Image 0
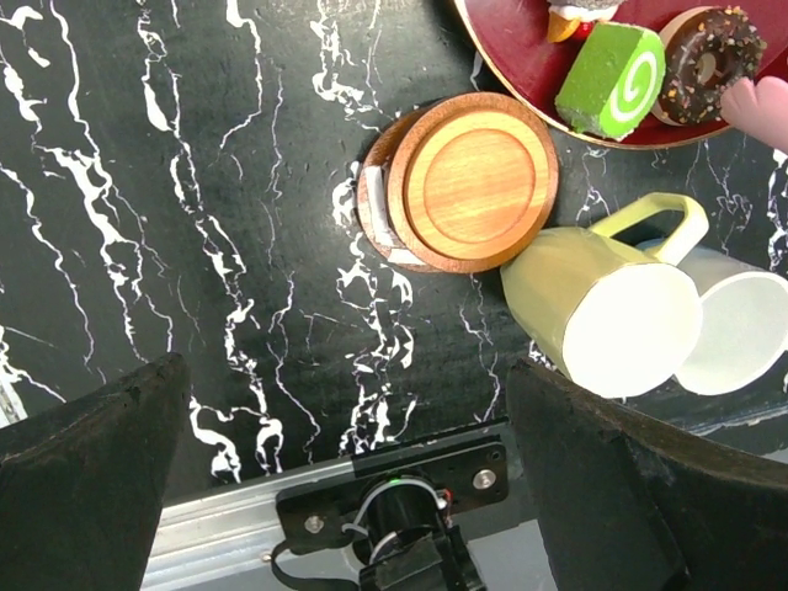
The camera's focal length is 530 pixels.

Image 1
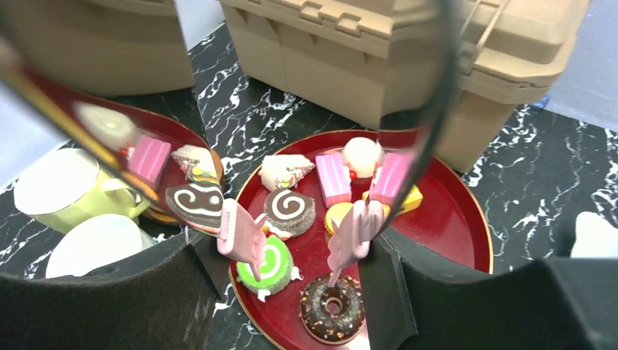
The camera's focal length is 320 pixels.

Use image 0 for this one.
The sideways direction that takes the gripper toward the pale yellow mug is right.
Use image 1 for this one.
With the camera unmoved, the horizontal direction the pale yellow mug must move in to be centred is right.
